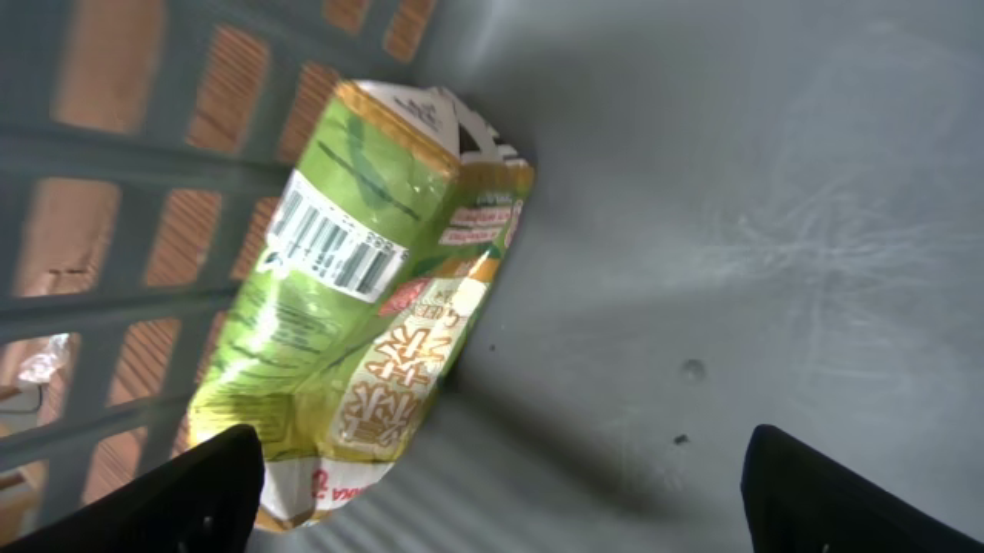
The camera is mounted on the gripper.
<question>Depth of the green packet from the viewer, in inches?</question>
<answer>5 inches</answer>
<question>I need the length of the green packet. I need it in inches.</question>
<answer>5 inches</answer>
